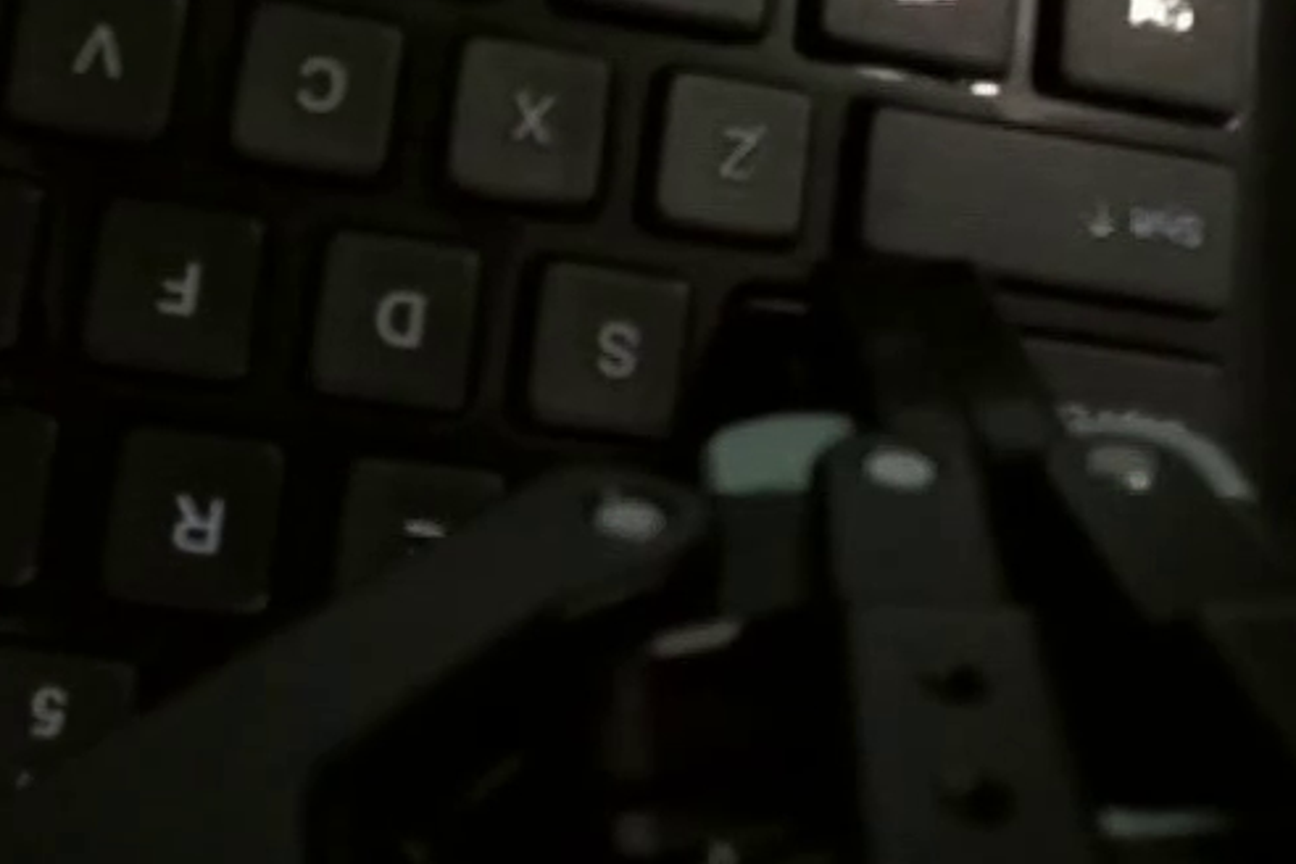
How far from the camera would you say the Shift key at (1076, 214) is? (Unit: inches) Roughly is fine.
~7 inches.
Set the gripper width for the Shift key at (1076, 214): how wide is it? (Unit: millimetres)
~14 millimetres.
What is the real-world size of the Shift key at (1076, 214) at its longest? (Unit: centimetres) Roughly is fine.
~4 centimetres.
